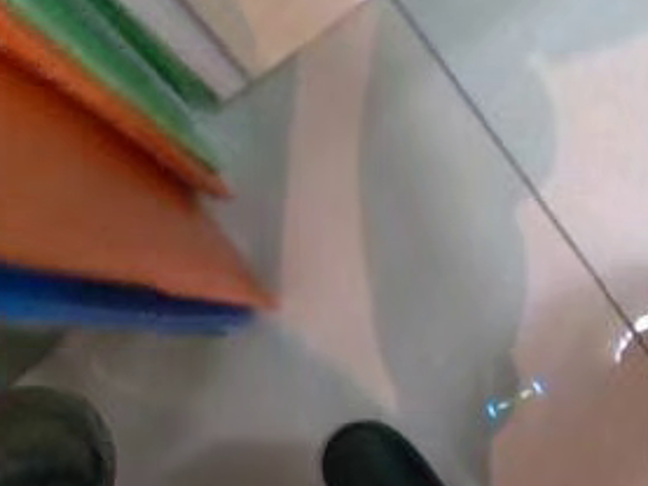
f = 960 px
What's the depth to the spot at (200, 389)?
about 65.0 centimeters
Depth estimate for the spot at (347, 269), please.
about 64.1 centimeters
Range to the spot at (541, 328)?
about 62.5 centimeters
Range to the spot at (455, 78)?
about 63.4 centimeters
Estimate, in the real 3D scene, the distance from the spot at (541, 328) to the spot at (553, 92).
about 15.3 centimeters
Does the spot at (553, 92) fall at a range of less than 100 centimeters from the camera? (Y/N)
Y
